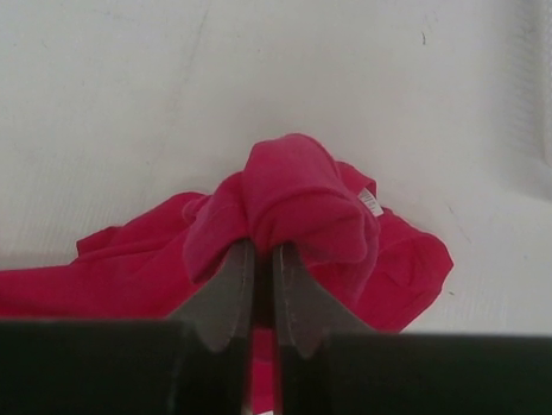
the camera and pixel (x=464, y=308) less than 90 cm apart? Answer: Yep.
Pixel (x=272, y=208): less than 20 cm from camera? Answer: Yep.
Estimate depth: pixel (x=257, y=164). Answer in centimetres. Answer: 15.5 cm.
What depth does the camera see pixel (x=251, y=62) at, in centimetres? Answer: 44.1 cm.
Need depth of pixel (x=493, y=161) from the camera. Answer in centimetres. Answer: 43.5 cm.
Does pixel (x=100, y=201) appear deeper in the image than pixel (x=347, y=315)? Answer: Yep.
